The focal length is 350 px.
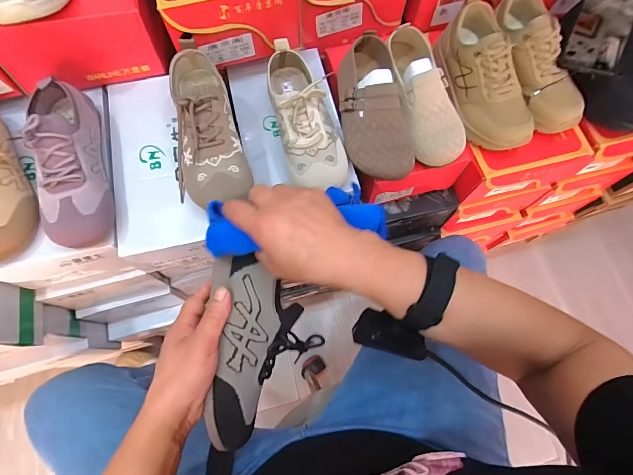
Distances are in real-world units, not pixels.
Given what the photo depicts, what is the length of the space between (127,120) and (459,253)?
1.804 feet

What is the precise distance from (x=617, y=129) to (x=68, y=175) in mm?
775

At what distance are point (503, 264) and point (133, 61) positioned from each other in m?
1.05

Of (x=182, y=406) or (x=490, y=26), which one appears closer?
(x=182, y=406)

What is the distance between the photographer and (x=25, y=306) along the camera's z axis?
1.641 ft

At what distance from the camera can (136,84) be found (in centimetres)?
52.5

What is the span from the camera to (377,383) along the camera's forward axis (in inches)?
17.98

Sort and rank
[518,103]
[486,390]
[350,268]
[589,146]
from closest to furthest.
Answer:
[350,268] → [486,390] → [518,103] → [589,146]

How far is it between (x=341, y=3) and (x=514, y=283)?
89.8cm

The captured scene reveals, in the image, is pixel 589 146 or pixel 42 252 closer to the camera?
pixel 42 252

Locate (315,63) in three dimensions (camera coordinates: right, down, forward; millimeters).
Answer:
(-1, -299, 603)

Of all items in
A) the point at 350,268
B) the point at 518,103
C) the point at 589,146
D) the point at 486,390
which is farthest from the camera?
the point at 589,146

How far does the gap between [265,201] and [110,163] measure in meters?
0.30

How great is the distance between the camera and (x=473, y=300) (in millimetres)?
289

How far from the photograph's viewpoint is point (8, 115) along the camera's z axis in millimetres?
481

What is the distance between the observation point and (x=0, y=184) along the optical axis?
0.42 m

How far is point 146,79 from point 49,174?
20.3 cm

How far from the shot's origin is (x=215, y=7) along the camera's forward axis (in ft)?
1.52

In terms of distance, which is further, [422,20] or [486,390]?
[422,20]

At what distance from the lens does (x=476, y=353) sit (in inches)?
11.84

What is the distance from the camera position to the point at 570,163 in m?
0.58

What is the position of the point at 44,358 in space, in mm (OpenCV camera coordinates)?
(-475, 211, 614)

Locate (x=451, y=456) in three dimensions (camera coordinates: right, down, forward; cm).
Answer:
(8.8, 14.3, 23.0)
